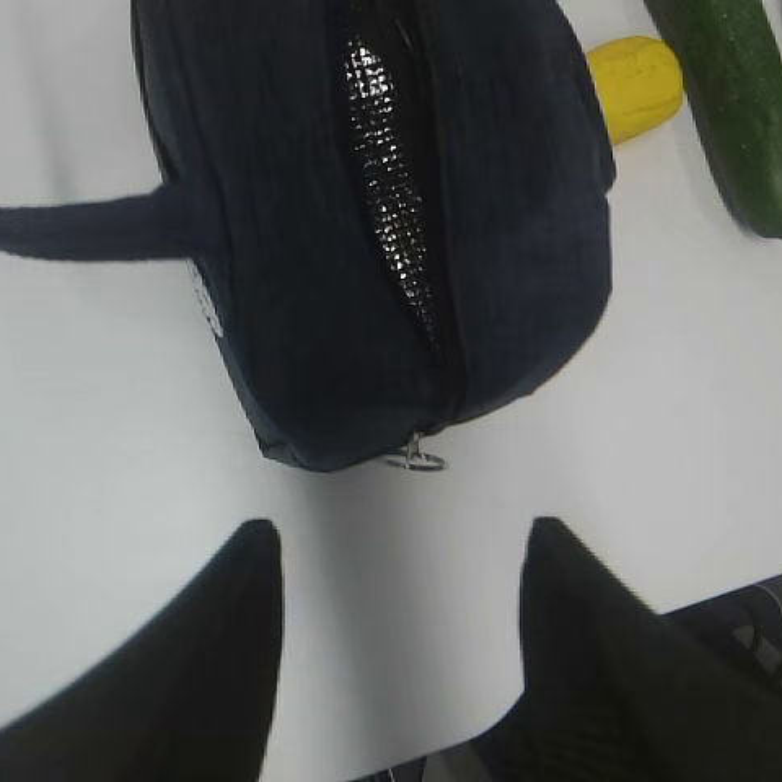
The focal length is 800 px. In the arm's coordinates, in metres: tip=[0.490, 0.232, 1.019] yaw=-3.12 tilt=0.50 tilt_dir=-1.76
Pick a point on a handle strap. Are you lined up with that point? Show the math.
Handle strap: pixel (139, 227)
Spot straight below the gripper: (331, 498)
Offset right in the image ~ -0.060 m
Offset up in the image ~ 0.079 m
Image right, in the arm's axes = (cos(yaw), sin(yaw)) = (cos(-3.12), sin(-3.12)) = (-1.000, -0.022)
Image up, in the arm's axes = (-sin(yaw), cos(yaw)) = (0.022, -1.000)
Move = offset right * image right + offset up * image up = -0.060 * (-1.000, -0.022) + 0.079 * (0.022, -1.000) = (0.062, -0.078) m
Target = tip + move = (0.490, 0.232) + (0.062, -0.078) = (0.552, 0.154) m
Distance to move = sqrt(0.062**2 + (-0.078)**2) = 0.100 m
Lined up (within 0.02 m)? 0.100 >= 0.02, so no
